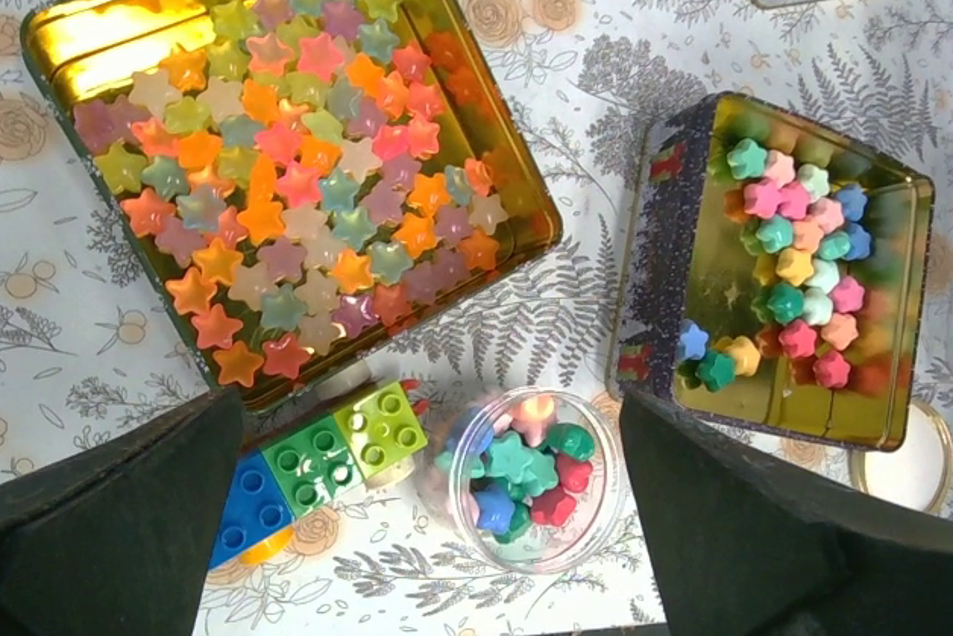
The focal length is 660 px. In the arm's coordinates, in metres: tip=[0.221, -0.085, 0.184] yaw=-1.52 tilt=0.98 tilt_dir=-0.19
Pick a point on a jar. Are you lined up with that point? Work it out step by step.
Jar: pixel (551, 548)
Going straight down, the gripper lands at: (323, 386)
Error right in the image ≈ 0.120 m
Error up in the image ≈ -0.082 m
Image right, in the arm's axes = (cos(yaw), sin(yaw)) = (cos(-1.52), sin(-1.52)) = (0.051, -0.999)
Image up, in the arm's axes = (-sin(yaw), cos(yaw)) = (0.999, 0.051)
Move = error right * image right + error up * image up = 0.120 * (0.051, -0.999) + (-0.082) * (0.999, 0.051) = (-0.076, -0.124) m
Goal = tip + move = (0.221, -0.085) + (-0.076, -0.124) = (0.145, -0.209) m
Distance to move = sqrt((-0.076)^2 + (-0.124)^2) = 0.145 m
Lined up (within 0.02 m)? 0.145 >= 0.02, so no
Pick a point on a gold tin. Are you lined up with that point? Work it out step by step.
Gold tin: pixel (99, 37)
Going straight down, the gripper lands at: (323, 386)
Error right in the image ≈ -0.092 m
Error up in the image ≈ 0.141 m
Image right, in the arm's axes = (cos(yaw), sin(yaw)) = (cos(-1.52), sin(-1.52)) = (0.051, -0.999)
Image up, in the arm's axes = (-sin(yaw), cos(yaw)) = (0.999, 0.051)
Move = error right * image right + error up * image up = -0.092 * (0.051, -0.999) + 0.141 * (0.999, 0.051) = (0.136, 0.099) m
Goal = tip + move = (0.221, -0.085) + (0.136, 0.099) = (0.357, 0.014) m
Distance to move = sqrt(0.136^2 + 0.099^2) = 0.168 m
Lined up (within 0.02 m)? 0.168 >= 0.02, so no
